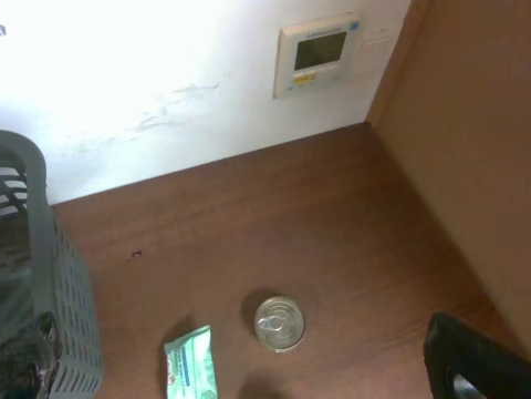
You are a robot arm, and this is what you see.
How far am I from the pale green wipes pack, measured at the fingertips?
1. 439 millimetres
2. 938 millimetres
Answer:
1.
